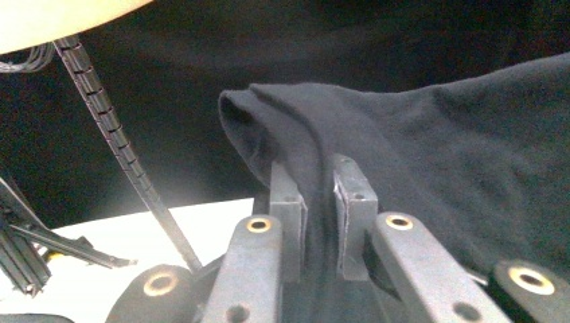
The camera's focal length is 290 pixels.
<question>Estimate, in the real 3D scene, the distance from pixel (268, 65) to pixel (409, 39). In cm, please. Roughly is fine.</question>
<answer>Roughly 52 cm</answer>
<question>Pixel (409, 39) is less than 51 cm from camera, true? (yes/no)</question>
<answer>No</answer>
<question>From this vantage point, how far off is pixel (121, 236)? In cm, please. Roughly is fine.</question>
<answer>Roughly 136 cm</answer>
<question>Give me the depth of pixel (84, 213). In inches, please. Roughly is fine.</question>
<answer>Roughly 49 in</answer>
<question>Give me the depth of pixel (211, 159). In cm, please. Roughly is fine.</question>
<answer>Roughly 121 cm</answer>
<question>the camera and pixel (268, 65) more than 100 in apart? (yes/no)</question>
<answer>No</answer>
